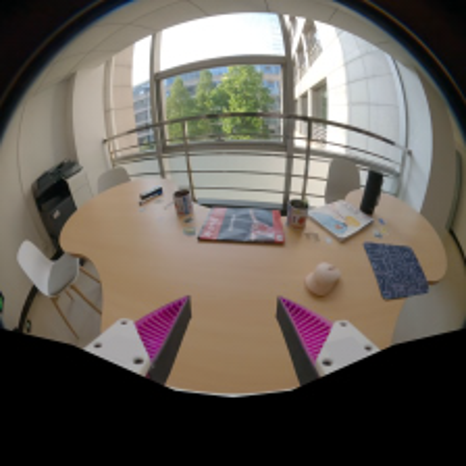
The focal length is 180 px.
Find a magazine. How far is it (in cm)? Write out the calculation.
Pixel: (242, 223)
Opposite edges: (205, 224), (282, 227)
Size in the image = √((282 − 205)² + (227 − 224)²) = 77 px
True size ≈ 27.8 cm
Depth = focal length × true size ÷ size in the image = 180 × 27.8 ÷ 77 = 65.0 cm
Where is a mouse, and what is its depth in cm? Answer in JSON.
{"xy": [323, 277], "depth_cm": 39.8}
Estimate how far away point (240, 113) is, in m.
1.56
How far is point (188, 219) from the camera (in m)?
0.71
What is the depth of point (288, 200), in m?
2.00
